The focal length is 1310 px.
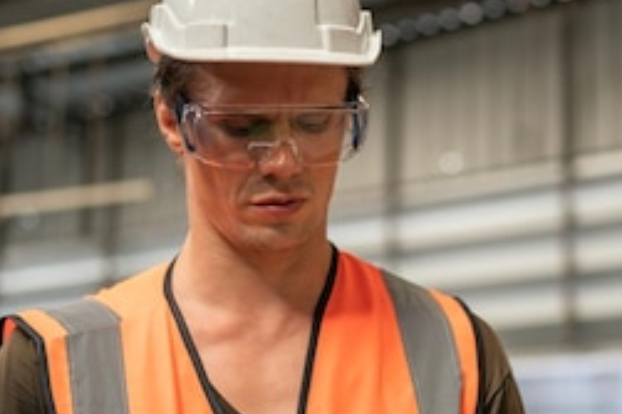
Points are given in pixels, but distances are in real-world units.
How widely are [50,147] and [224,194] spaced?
13.1 metres

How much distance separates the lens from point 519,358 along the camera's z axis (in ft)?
38.0

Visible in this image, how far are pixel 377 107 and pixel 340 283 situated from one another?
35.1ft

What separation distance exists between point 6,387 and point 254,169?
1.49ft

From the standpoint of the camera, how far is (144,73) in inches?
536

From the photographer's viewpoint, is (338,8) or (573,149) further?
(573,149)

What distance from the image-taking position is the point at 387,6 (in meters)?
11.9

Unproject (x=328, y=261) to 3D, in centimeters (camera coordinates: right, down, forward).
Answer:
(3, 9, 207)

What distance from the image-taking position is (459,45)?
483 inches

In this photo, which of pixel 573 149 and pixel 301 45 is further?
pixel 573 149

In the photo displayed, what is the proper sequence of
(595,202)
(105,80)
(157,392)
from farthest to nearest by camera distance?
(105,80), (595,202), (157,392)

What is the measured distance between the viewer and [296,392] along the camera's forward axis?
1928 mm

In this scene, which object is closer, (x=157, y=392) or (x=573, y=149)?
(x=157, y=392)

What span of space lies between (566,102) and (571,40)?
56 centimetres

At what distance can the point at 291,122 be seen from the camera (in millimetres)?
1904

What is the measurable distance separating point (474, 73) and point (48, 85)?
16.3 ft

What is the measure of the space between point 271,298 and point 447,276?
394 inches

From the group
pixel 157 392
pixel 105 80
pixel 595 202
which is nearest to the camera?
pixel 157 392

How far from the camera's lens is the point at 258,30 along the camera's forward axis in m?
1.89

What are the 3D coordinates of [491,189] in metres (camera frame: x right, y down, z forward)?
(1.63, -0.16, 11.75)

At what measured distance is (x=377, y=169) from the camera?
12.5 meters

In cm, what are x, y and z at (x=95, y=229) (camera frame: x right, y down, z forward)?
(-228, 24, 1431)

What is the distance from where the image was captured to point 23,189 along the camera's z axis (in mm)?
14989
